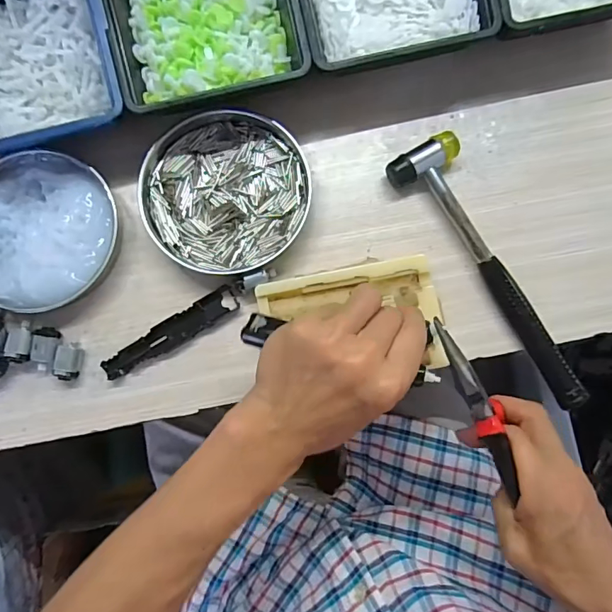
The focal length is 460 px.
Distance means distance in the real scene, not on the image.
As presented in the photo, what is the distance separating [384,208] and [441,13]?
0.507ft

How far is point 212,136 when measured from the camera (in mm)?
391

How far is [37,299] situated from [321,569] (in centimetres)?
32.0

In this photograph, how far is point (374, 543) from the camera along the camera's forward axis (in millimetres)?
373

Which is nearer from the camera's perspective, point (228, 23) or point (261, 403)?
point (261, 403)

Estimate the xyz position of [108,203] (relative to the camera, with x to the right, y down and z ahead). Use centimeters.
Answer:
(-16.3, -8.4, 38.1)

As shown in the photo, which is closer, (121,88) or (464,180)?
(121,88)

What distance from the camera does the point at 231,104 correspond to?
39.0 centimetres

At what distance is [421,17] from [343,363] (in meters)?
0.292

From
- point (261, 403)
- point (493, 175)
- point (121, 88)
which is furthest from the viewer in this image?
point (493, 175)

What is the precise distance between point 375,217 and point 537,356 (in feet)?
0.563

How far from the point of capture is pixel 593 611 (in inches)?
10.70

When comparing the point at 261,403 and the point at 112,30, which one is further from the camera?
the point at 112,30

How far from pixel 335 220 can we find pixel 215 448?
0.689 ft

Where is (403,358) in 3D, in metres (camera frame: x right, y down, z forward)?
(0.058, 0.031, 0.273)

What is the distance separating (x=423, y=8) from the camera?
0.370 meters

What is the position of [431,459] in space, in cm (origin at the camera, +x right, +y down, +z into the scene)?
(11.8, 14.4, 43.1)

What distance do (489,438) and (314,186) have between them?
23.9 cm

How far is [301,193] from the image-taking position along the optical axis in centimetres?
38.2

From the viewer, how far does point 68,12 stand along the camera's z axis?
384 millimetres

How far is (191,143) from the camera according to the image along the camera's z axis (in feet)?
1.279

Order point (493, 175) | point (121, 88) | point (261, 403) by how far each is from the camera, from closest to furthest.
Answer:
point (261, 403), point (121, 88), point (493, 175)

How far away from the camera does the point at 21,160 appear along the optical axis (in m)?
0.386
